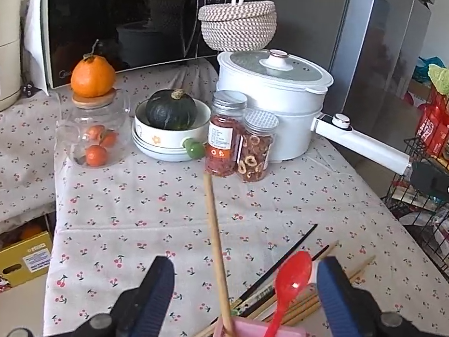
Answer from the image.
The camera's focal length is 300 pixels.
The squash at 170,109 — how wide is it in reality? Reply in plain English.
Width-wise, the squash at 170,109 comes in at 0.097 m.
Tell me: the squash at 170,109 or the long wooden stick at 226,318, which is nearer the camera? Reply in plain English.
The nearer to the camera, of the squash at 170,109 and the long wooden stick at 226,318, is the long wooden stick.
